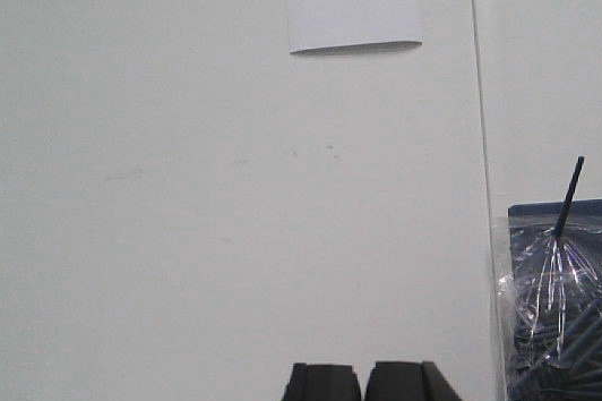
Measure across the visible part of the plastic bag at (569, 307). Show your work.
Real size ~ 23.4 cm
Opposite edges: (564, 228), (576, 400)
Size in pixels = sqrt((576 - 564)**2 + (400 - 228)**2) = 172 px
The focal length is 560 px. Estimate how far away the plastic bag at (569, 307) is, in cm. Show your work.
Distance from the camera = focal length * real size / size in pixels = 560 * 23.4 / 172 = 76.2 cm
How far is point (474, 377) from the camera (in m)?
0.82
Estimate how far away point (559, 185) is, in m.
0.85
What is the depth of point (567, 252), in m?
0.79
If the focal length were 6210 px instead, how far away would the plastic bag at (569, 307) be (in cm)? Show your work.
Distance from the camera = focal length * real size / size in pixels = 6210 * 23.4 / 172 = 844.8 cm
